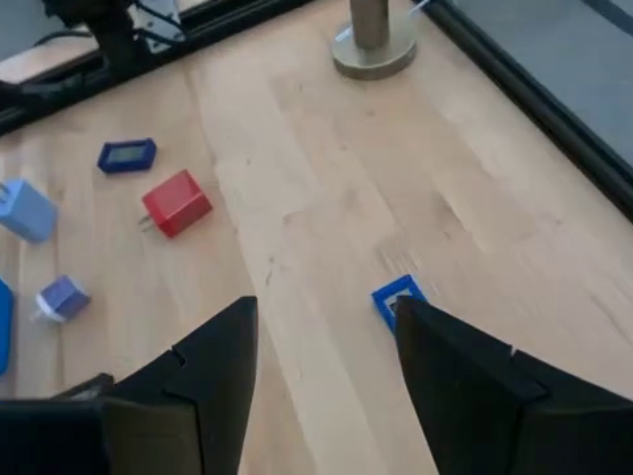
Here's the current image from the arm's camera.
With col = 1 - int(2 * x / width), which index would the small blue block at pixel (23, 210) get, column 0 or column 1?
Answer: column 1
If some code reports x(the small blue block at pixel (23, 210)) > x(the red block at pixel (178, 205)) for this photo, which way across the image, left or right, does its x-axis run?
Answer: left
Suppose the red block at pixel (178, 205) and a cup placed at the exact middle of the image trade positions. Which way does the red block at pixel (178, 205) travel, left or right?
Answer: right
